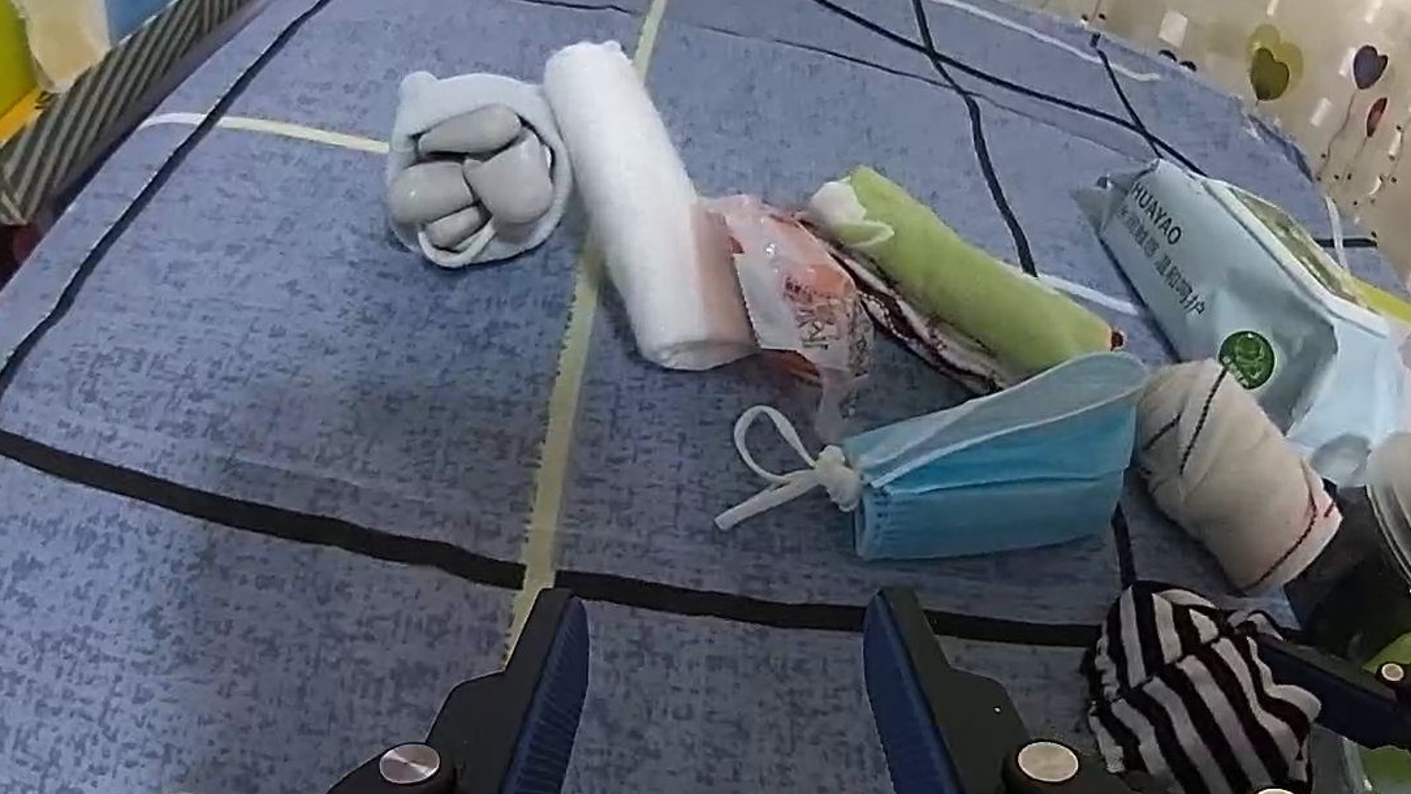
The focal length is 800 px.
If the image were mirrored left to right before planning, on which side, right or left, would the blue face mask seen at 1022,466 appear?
Left.

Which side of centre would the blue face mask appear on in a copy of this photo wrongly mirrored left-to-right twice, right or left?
Right.

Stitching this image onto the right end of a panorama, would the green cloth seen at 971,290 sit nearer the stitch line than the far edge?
No.

